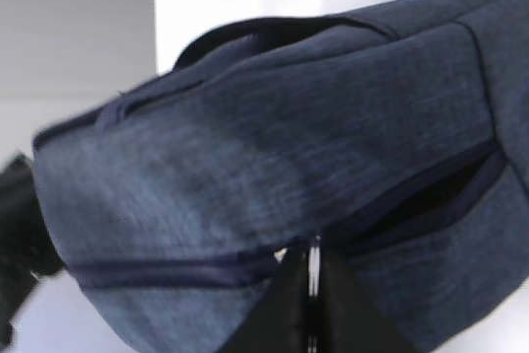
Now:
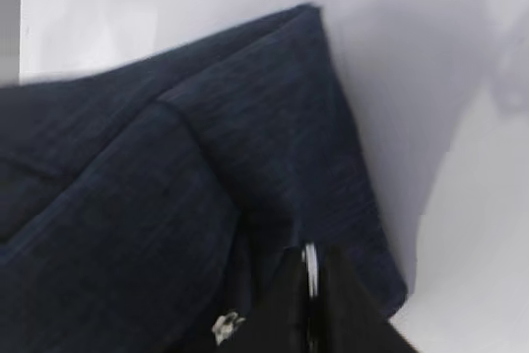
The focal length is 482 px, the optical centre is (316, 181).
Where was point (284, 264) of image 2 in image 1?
on the gripper
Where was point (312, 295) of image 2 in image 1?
on the gripper
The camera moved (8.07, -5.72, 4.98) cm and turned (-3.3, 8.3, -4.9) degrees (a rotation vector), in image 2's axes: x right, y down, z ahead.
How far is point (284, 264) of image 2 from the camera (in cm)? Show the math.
Same point in image 1: it moves with the camera, so can't triangulate
Estimated depth ≈ 10.6 cm
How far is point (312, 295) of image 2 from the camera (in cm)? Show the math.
Same point in image 1: it moves with the camera, so can't triangulate
Estimated depth ≈ 10.8 cm
